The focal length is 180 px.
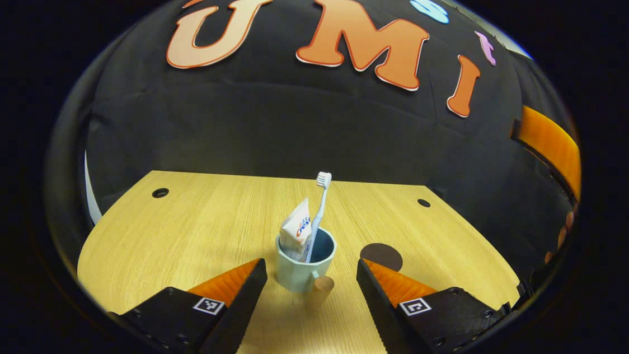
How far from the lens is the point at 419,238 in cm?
36.4

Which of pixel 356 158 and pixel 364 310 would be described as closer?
pixel 364 310

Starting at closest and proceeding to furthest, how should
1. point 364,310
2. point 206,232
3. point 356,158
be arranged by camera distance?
1. point 364,310
2. point 206,232
3. point 356,158

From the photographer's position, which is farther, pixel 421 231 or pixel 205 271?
pixel 421 231

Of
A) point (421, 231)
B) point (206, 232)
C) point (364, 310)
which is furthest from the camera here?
point (421, 231)

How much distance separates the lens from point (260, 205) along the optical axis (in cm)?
40.6

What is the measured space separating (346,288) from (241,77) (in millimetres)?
566

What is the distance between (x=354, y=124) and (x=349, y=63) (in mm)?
203

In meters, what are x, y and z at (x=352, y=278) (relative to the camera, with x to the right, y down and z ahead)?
(0.065, 0.192, 0.252)

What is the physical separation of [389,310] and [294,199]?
0.406 metres

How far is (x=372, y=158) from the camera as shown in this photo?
1.821 ft

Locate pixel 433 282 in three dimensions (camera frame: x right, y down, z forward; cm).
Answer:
(23.6, 23.1, 23.2)

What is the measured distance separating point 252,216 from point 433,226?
1.606 feet

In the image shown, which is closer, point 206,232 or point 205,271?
point 205,271

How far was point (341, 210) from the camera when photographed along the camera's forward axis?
43.7 cm

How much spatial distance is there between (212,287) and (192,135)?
509 mm

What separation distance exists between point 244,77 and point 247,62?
0.048m

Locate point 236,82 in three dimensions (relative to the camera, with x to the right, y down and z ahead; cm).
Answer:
(-20.1, -28.2, 37.2)

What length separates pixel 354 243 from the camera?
332 millimetres

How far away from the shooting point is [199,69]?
32.3 centimetres

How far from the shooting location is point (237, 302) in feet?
0.232

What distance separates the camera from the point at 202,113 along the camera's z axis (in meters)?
0.401

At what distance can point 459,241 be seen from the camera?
358 mm
